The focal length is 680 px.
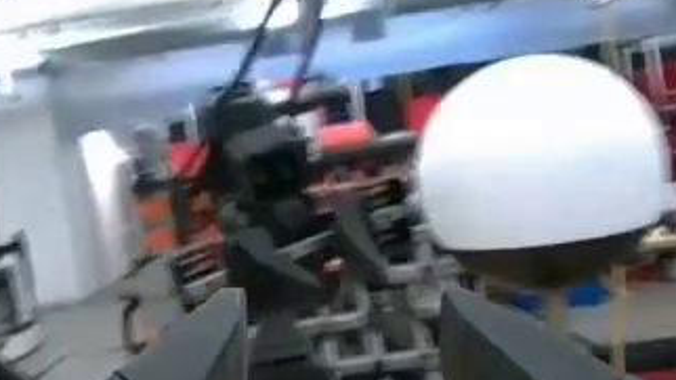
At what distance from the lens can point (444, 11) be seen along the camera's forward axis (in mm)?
5037

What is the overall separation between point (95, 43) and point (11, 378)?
4998 millimetres

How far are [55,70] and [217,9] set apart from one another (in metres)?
1.45

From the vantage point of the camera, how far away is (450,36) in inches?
198.29

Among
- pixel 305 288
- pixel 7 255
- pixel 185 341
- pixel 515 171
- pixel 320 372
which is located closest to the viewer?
pixel 185 341

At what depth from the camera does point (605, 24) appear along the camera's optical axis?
5.13 m

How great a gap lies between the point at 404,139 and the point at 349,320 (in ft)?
2.09

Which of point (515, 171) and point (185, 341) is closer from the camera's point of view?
point (185, 341)

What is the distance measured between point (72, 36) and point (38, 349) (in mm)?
2350

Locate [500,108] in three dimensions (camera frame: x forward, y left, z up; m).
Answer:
(0.542, -0.125, 0.064)

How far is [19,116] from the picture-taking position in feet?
17.57

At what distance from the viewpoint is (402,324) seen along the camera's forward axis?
234.0cm

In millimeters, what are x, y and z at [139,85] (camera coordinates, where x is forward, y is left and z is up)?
(5313, 1597, 840)

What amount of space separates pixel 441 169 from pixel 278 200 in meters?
0.15

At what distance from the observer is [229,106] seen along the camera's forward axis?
1.662 ft

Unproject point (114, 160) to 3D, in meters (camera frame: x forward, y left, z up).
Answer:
(5.436, 1.849, 0.241)

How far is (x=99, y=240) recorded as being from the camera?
5.50 metres

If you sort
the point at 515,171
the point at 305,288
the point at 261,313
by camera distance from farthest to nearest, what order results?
1. the point at 515,171
2. the point at 261,313
3. the point at 305,288

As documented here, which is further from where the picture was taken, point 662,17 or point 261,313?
point 662,17

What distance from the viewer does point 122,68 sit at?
5.29 m

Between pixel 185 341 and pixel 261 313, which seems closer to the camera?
pixel 185 341

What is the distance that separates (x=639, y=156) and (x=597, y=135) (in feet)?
0.12

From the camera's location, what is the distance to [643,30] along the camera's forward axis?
202.58 inches
